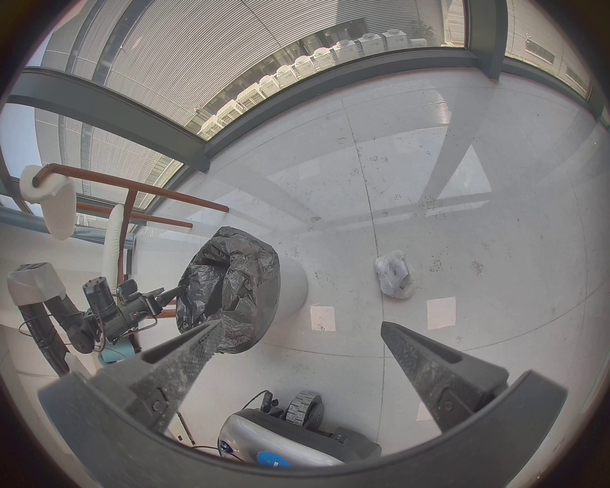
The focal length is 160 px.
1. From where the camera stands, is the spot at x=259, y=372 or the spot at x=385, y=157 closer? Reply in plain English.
The spot at x=385, y=157.
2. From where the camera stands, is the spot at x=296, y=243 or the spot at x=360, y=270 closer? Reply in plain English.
The spot at x=360, y=270.
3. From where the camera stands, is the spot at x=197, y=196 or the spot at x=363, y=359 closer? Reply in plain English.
The spot at x=363, y=359.
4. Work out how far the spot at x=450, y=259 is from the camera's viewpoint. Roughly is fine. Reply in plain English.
Somewhere near 32 cm.
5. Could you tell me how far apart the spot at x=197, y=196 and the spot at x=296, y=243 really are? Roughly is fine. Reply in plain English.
Roughly 76 cm.
